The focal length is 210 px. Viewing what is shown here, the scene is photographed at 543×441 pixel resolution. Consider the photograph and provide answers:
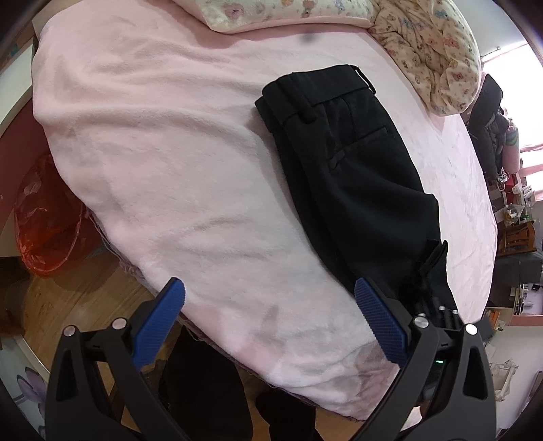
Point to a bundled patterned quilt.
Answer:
(437,51)

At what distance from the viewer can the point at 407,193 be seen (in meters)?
0.23

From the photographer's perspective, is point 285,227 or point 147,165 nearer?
point 147,165

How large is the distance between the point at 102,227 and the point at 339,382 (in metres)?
0.37

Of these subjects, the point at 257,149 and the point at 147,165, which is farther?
the point at 257,149

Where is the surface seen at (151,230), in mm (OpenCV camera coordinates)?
(-106, 7, 163)

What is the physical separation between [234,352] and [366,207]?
0.687 ft

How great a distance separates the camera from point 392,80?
0.37m

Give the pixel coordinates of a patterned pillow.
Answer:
[281, 10]

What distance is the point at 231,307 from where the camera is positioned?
18.5 cm

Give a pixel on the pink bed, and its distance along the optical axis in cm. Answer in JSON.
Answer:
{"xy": [169, 163], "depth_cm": 17.3}

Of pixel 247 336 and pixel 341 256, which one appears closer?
pixel 247 336

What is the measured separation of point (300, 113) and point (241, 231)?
0.12 m

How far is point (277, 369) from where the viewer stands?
0.20m

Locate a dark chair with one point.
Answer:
[489,115]

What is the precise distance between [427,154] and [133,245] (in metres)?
0.60

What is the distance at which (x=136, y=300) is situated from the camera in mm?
518

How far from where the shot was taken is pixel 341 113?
0.19 metres

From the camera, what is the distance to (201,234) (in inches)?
7.09

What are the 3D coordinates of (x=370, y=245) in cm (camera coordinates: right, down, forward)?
(11.4, 2.5, 21.5)

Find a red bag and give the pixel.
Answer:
[40, 217]

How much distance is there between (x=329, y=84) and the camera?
18.3 centimetres
